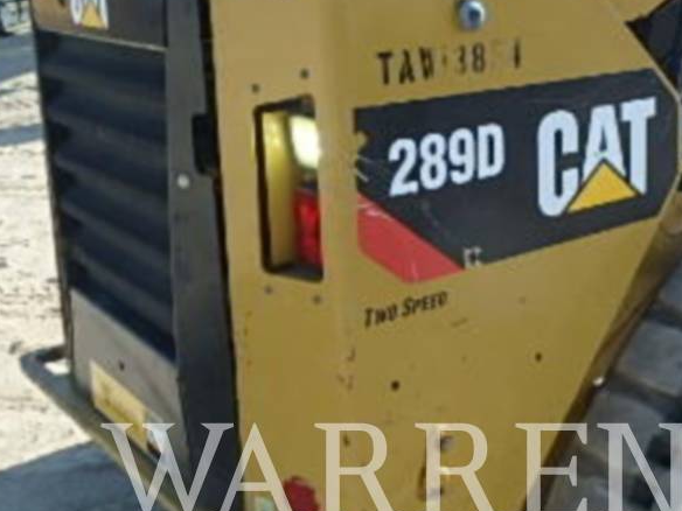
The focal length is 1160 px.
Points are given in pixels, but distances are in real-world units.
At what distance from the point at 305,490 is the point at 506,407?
42 cm

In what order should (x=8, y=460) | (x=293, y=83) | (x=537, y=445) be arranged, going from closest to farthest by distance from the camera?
(x=293, y=83) → (x=537, y=445) → (x=8, y=460)

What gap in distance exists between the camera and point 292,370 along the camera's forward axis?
223cm

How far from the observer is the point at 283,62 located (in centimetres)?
203

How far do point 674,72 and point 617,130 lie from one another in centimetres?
39

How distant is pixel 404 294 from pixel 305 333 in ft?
0.65

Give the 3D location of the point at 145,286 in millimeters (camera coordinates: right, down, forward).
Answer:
(-430, 65, 2725)

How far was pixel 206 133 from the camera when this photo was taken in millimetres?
2283

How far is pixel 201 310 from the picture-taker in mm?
2398

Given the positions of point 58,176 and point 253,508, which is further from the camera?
point 58,176

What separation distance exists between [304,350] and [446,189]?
392 millimetres

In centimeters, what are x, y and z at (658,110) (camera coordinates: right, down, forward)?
(67, -31, 238)

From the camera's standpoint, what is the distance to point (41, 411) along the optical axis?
172 inches

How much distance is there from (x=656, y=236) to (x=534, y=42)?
594mm

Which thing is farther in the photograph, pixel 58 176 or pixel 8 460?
pixel 8 460

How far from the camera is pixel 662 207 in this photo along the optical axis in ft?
8.06

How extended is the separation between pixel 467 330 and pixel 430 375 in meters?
0.11

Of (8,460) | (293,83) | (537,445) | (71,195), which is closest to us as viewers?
(293,83)

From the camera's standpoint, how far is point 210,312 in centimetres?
238

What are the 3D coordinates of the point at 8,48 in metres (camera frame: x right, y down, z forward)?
(-3.73, -2.38, 13.79)

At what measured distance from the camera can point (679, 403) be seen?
233 centimetres

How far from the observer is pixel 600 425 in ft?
7.86

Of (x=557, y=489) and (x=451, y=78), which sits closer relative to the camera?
(x=451, y=78)
